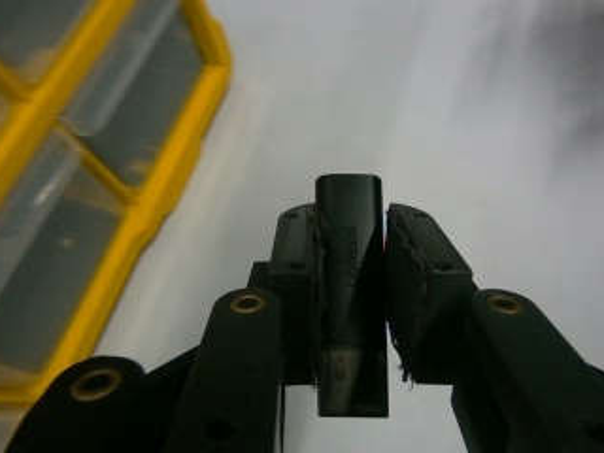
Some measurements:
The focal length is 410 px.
The vector from the spot at 17,370 to the small black stick at 348,284 has a length of 20.1 cm.
From the viewpoint of this photo, the small black stick at 348,284 is 8.8 cm away.
Between the spot at 85,327 and the spot at 2,270, the greater distance from the camera belongs to the spot at 85,327.
The picture puts the spot at 521,259 at a depth of 24.4 cm.
The actual distance between the spot at 352,208 and the spot at 85,327 is close to 20.4 cm.
